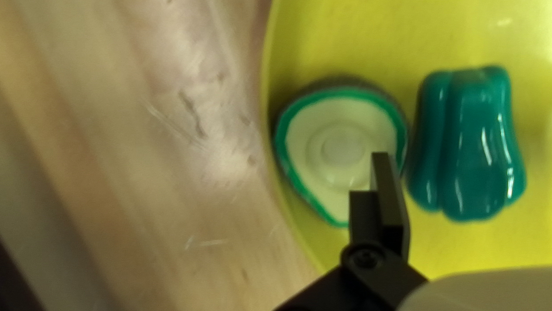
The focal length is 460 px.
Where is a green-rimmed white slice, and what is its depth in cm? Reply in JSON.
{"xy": [314, 137], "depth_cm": 16.6}
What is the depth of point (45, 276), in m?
0.229
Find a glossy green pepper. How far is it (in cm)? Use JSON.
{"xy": [470, 141], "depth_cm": 16.3}
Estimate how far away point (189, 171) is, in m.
0.201
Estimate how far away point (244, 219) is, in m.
0.213
